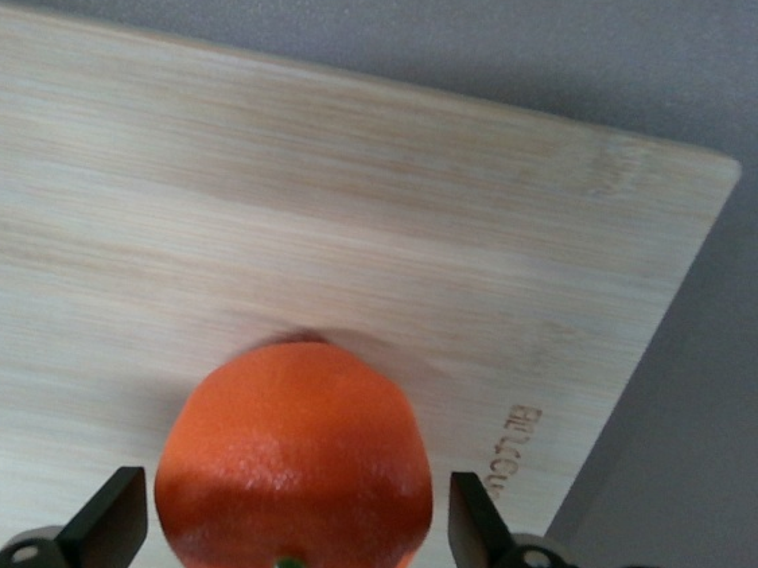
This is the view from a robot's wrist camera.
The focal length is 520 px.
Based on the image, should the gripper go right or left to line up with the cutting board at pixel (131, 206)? left
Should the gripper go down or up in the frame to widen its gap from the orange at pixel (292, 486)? down
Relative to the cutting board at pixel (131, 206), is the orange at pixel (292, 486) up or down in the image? down
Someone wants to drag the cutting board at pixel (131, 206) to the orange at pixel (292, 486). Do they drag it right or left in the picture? right
